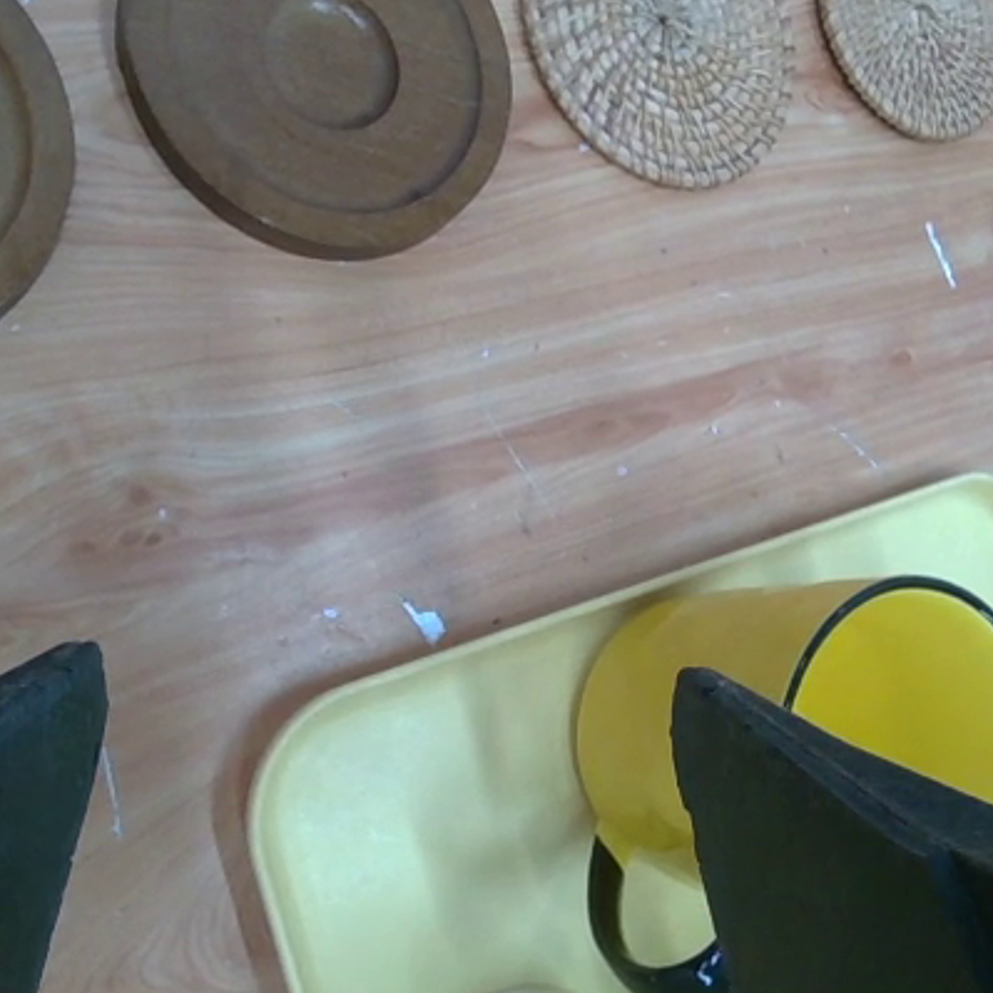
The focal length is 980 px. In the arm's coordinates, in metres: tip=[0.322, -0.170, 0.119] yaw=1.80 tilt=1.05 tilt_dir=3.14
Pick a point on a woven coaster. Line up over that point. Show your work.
Woven coaster: pixel (663, 48)
Going straight down, the gripper lands at: (231, 677)
Error right in the picture ≈ 0.128 m
Error up in the picture ≈ 0.202 m
Picture right, in the arm's axes = (cos(yaw), sin(yaw)) = (cos(1.80), sin(1.80)) = (-0.227, 0.974)
Picture up, in the arm's axes = (-sin(yaw), cos(yaw)) = (-0.974, -0.227)
Move = error right × picture right + error up × picture up = 0.128 × (-0.227, 0.974) + 0.202 × (-0.974, -0.227) = (-0.226, 0.079) m
Goal = tip + move = (0.322, -0.170) + (-0.226, 0.079) = (0.096, -0.091) m
Distance to move = √((-0.226)² + 0.079²) = 0.239 m
Lined up before the move (within 0.02 m)? 0.239 ≥ 0.02, so no
